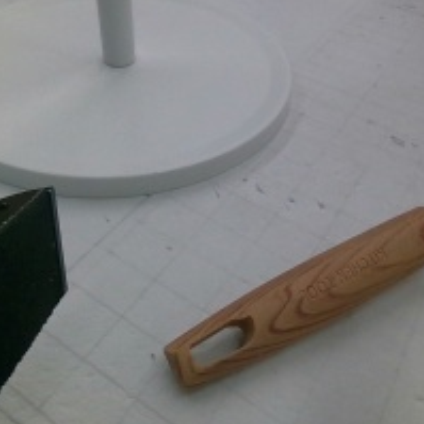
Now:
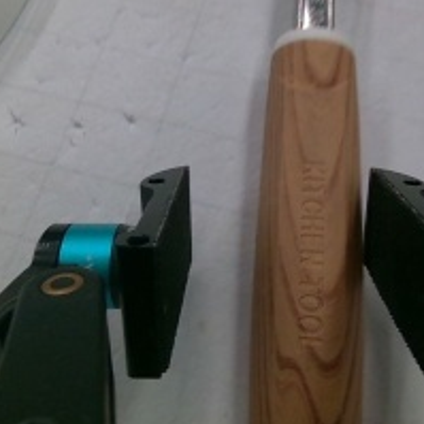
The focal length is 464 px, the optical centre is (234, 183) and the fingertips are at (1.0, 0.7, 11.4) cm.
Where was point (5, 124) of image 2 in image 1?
[253, 189]
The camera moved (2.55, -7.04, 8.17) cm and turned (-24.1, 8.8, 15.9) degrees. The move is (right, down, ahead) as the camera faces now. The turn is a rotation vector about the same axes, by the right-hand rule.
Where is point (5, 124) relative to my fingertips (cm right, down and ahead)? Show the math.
In image 1: (253, 189)
Lens distortion: small
Without the rotation = (253, 189) rotated by (24.1, -8.8, -15.9) degrees = (152, -11)
Parallax in x = 152 − 5 = 147 px
Pixels from centre = 152 − 234 = -82 px
Depth = (focal length × move right − pixels from centre × move ahead) ÷ parallax = (464 × 2.55 − (-82) × 8.17) ÷ 147 = (1183.2 − (-669.94)) ÷ 147 = 1853.14 ÷ 147 = 12.6 cm
Right of the camera = (x − centre x) × depth ÷ focal length = (5 − 234) × 12.6 ÷ 464 = -6.2 cm
Down from the camera = (y − centre y) × depth ÷ focal length = (124 − 183) × 12.6 ÷ 464 = -1.6 cm
From the fingertips = (right, down, depth) − fingertips = (-6.2, -1.6, 12.6) − (1.0, 0.7, 11.4) = (-7.2, -2.3, 1.2) cm
Between the fingers? no
